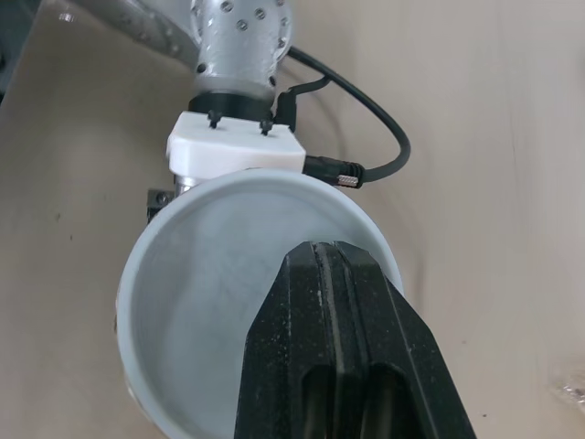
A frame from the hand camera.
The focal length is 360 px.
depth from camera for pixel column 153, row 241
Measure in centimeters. 8.3cm
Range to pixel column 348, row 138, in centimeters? 26.2cm
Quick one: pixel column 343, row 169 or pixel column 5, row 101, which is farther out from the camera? Pixel column 5, row 101
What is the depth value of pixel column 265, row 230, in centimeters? 10.3cm
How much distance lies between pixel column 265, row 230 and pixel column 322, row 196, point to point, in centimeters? 1.9cm
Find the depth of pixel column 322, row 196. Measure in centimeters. 10.1cm
